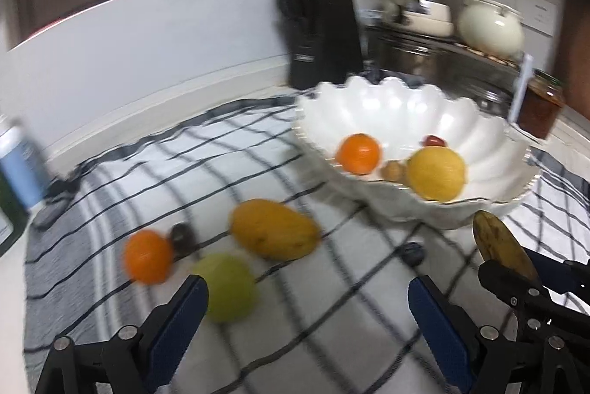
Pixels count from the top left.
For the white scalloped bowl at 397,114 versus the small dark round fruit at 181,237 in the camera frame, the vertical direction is up.
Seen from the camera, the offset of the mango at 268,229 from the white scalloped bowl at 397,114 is 16.3 centimetres left, 15.2 centimetres down and 17.0 centimetres back.
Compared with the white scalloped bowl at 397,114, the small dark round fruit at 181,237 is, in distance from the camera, closer.
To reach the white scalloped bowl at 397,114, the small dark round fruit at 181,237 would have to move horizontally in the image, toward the right.
